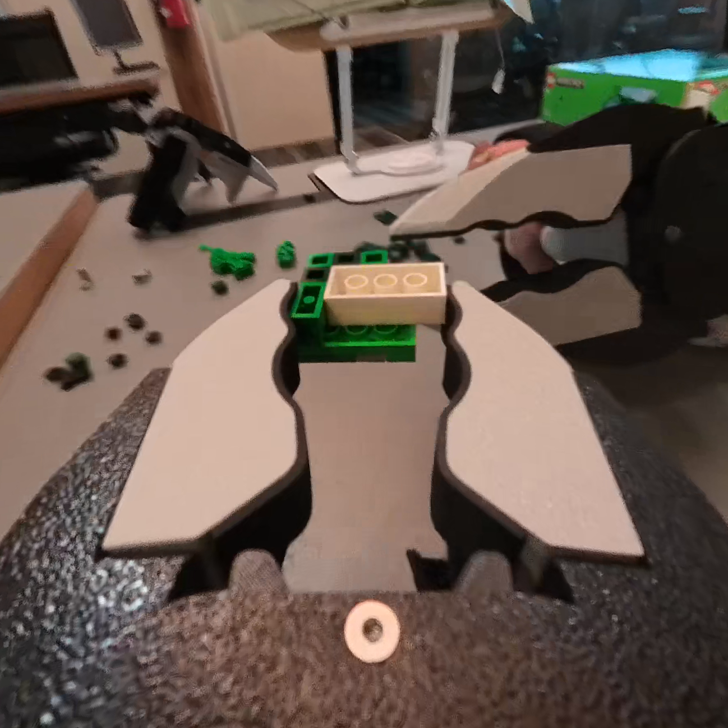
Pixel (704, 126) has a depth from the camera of 16.0 centimeters.
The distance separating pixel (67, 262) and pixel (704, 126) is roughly 49.7 centimeters.
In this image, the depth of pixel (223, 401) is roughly 8.6 centimeters.
